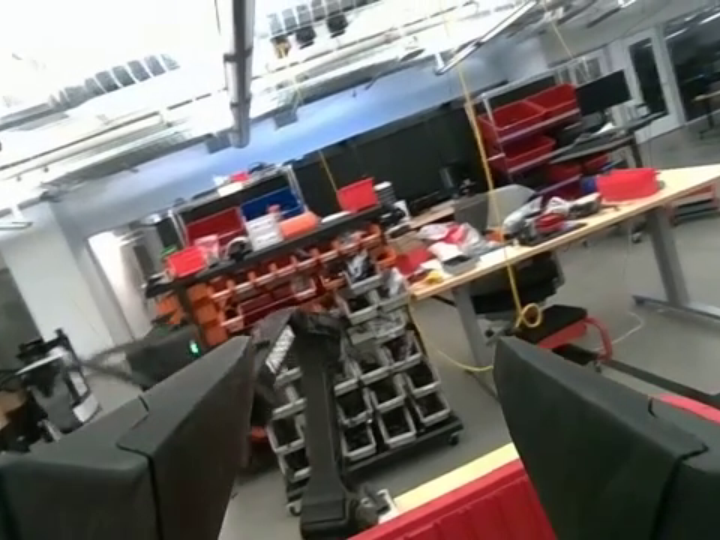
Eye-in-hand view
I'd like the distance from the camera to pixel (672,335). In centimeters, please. Pixel (672,335) appears at a camera distance of 258.8 centimeters.
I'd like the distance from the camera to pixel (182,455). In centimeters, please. The z-distance from the camera to pixel (182,455) is 6.5 centimeters.
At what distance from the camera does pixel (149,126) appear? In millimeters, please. Pixel (149,126) appears at a camera distance of 4225 millimeters.
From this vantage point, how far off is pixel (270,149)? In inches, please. Looking through the camera, pixel (270,149) is about 192.6 inches away.
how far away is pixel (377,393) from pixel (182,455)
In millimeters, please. In the real scene, pixel (182,455) and pixel (377,393) are separated by 2263 millimeters, point to point.
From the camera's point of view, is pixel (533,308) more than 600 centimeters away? No
